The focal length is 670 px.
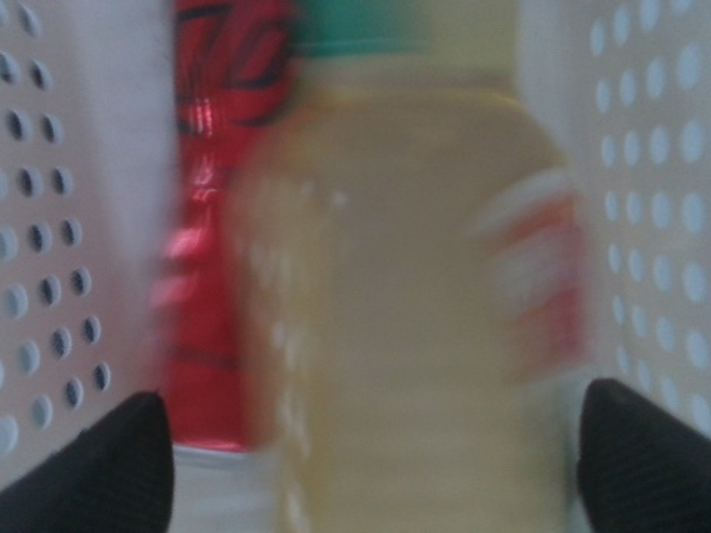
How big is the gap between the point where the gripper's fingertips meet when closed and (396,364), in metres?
0.08

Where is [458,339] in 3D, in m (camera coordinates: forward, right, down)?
(0.196, 0.030, 0.021)

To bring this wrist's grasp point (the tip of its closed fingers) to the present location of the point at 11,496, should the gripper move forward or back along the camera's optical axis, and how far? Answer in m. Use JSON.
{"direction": "back", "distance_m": 0.036}

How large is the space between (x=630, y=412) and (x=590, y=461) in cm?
1.7

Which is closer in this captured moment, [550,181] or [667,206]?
[550,181]

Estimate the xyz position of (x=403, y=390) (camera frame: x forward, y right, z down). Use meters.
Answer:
(0.198, 0.014, 0.036)

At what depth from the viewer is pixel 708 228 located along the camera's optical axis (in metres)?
0.21

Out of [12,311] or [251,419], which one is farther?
[251,419]

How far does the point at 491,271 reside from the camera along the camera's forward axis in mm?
196

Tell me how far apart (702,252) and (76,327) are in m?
0.19

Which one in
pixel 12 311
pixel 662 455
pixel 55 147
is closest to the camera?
pixel 662 455

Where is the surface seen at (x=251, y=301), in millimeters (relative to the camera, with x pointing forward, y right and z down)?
(196, -31, 10)

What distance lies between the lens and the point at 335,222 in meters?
0.19

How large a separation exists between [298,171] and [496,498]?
113mm

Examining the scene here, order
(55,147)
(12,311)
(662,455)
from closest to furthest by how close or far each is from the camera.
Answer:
1. (662,455)
2. (12,311)
3. (55,147)

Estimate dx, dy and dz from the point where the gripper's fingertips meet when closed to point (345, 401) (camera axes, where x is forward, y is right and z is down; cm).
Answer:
(7.9, -0.6, 0.9)

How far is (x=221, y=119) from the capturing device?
18.8 cm

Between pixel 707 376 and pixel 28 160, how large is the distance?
216 mm

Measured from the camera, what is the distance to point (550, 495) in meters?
0.20

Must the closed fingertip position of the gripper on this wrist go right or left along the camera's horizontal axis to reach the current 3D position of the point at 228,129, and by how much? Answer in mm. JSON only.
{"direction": "left", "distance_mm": 39}

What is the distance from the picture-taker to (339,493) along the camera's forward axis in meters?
0.20

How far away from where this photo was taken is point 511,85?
0.21 meters

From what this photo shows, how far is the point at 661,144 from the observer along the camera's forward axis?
210 mm

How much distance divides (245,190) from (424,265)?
0.06 m

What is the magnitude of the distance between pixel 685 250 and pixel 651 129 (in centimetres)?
4.0

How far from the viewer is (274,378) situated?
199 millimetres
